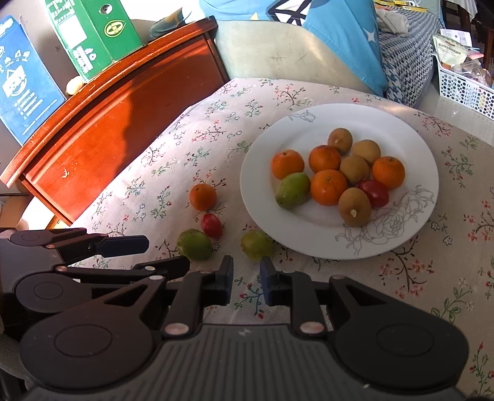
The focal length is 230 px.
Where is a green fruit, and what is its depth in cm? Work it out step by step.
Location: (257, 245)
Opposite edges: (245, 233), (268, 256)
Span in the image = sqrt((268 - 245)**2 + (256 - 233)**2) = 33 px
Physical span ~ 2.7 cm
Depth = focal length * physical span / span in the image = 230 * 2.7 / 33 = 18.8 cm
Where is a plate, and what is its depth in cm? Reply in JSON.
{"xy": [381, 229], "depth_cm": 15.9}
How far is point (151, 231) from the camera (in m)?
0.261
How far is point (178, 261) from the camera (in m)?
0.179
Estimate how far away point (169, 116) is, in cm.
41.2
